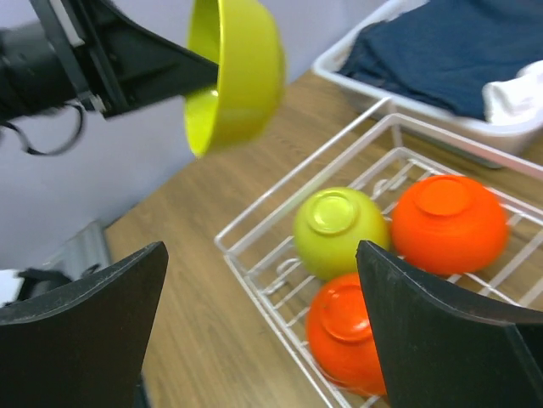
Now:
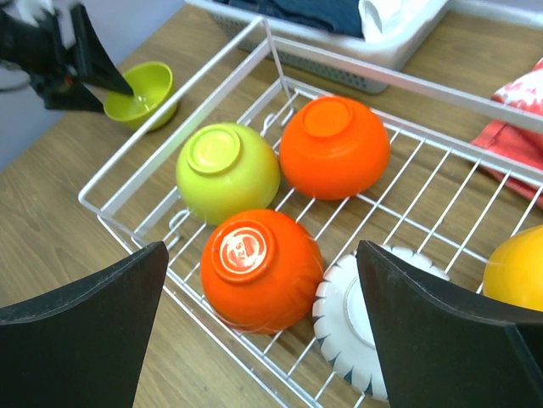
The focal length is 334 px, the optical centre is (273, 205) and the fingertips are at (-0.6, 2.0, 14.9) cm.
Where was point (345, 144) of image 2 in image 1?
[459, 225]
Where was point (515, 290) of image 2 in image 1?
out of view
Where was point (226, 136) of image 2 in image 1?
[344, 202]
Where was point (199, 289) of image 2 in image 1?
[302, 336]
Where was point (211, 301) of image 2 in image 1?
[313, 351]
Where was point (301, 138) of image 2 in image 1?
[414, 213]
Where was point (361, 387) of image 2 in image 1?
out of view
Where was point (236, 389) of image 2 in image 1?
out of view
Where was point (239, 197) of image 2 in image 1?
[350, 259]
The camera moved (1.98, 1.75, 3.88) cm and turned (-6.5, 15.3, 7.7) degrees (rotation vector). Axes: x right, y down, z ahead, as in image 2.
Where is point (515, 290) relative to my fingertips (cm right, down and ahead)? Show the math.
Match in image 1: out of view, so can't triangulate
Depth ≈ 21.7 cm
Right of the camera ≈ 15.9 cm
Down from the camera ≈ 5.6 cm
From the fingertips = (right, down, depth) − fingertips = (15.9, 5.6, 21.7) − (-0.6, 2.0, 14.9) = (16.5, 3.6, 6.8) cm
Would the fingertips close on that exact spot? no
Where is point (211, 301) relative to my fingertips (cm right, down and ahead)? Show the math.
Match in image 1: (313, 351)
Lens distortion: small
Corrected for the turn = (313, 351) rotated by (6.5, -15.3, -7.7) degrees = (240, 307)
Parallax in x = 240 − 211 = 29 px
Pixels from centre = 240 − 273 = -33 px
Depth = (focal length × move right − pixels from centre × move ahead) / parallax = (334 × 1.98 − (-33) × 3.88) / 29 = (661.32 − (-128.04)) / 29 = 789.36 / 29 = 27.2 cm
Right of the camera = (x − centre x) × depth / focal length = (211 − 273) × 27.2 / 334 = -5.0 cm
Down from the camera = (y − centre y) × depth / focal length = (301 − 205) × 27.2 / 334 = 7.8 cm
From the fingertips = (right, down, depth) − fingertips = (-5.0, 7.8, 27.2) − (-0.6, 2.0, 14.9) = (-4.4, 5.8, 12.3) cm
Would the fingertips close on that exact spot? no
